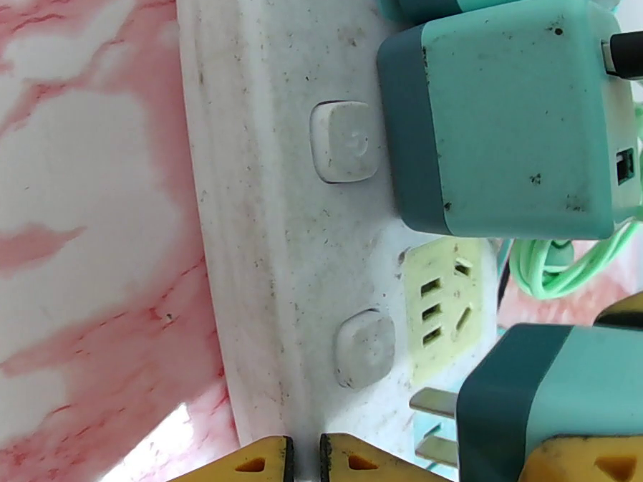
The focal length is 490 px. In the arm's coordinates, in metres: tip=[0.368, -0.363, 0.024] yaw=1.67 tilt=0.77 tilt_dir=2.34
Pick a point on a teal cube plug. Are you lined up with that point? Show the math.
Teal cube plug: at (603, 384)
Going straight down, the gripper lands at: (242, 416)
Error right in the image ~ 0.008 m
Error up in the image ~ 0.024 m
Image right, in the arm's axes = (cos(yaw), sin(yaw)) = (cos(1.67), sin(1.67)) = (-0.099, 0.995)
Image up, in the arm's axes = (-sin(yaw), cos(yaw)) = (-0.995, -0.099)
Move = error right * image right + error up * image up = 0.008 * (-0.099, 0.995) + 0.024 * (-0.995, -0.099) = (-0.025, 0.006) m
Goal = tip + move = (0.368, -0.363) + (-0.025, 0.006) = (0.343, -0.357) m
Length of the move = sqrt((-0.025)**2 + 0.006**2) = 0.026 m
Lined up (within 0.02 m)? 0.026 >= 0.02, so no
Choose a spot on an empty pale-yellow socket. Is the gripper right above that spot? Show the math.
Empty pale-yellow socket: at (442, 304)
Going straight down, the gripper lands at: (242, 416)
Error right in the image ~ 0.043 m
Error up in the image ~ 0.024 m
Image right, in the arm's axes = (cos(yaw), sin(yaw)) = (cos(1.67), sin(1.67)) = (-0.099, 0.995)
Image up, in the arm's axes = (-sin(yaw), cos(yaw)) = (-0.995, -0.099)
Move = error right * image right + error up * image up = 0.043 * (-0.099, 0.995) + 0.024 * (-0.995, -0.099) = (-0.028, 0.040) m
Goal = tip + move = (0.368, -0.363) + (-0.028, 0.040) = (0.340, -0.323) m
Length of the move = sqrt((-0.028)**2 + 0.040**2) = 0.049 m
Lined up (within 0.02 m)? 0.049 >= 0.02, so no
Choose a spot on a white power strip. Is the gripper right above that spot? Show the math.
White power strip: at (259, 146)
Going straight down, the gripper lands at: (242, 416)
Error right in the image ~ -0.008 m, ignoring height (the point only appears right of the landing spot because of the viewpoint)
Error up in the image ~ 0.057 m
Image right, in the arm's axes = (cos(yaw), sin(yaw)) = (cos(1.67), sin(1.67)) = (-0.099, 0.995)
Image up, in the arm's axes = (-sin(yaw), cos(yaw)) = (-0.995, -0.099)
Move = error right * image right + error up * image up = -0.008 * (-0.099, 0.995) + 0.057 * (-0.995, -0.099) = (-0.056, -0.014) m
Goal = tip + move = (0.368, -0.363) + (-0.056, -0.014) = (0.312, -0.377) m
Length of the move = sqrt((-0.056)**2 + (-0.014)**2) = 0.058 m
Lined up (within 0.02 m)? 0.058 >= 0.02, so no
